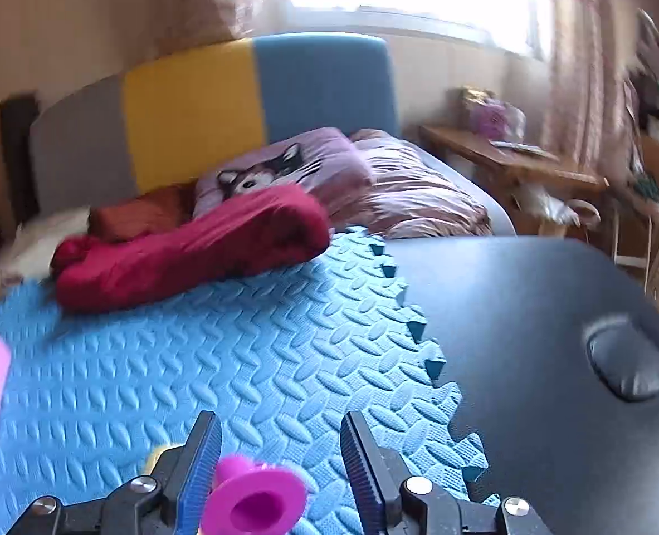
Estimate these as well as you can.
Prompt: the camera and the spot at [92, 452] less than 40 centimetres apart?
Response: Yes

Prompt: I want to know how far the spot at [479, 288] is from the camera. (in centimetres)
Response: 36.0 centimetres

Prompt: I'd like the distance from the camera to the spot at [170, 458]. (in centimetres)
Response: 7.8 centimetres

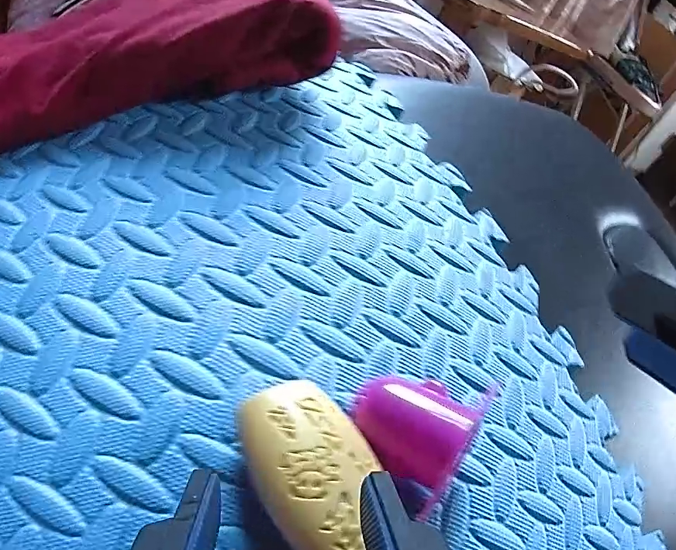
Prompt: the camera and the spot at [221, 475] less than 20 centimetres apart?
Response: Yes

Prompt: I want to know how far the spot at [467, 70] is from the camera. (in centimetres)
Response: 57.5 centimetres

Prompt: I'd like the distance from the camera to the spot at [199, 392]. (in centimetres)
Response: 16.4 centimetres

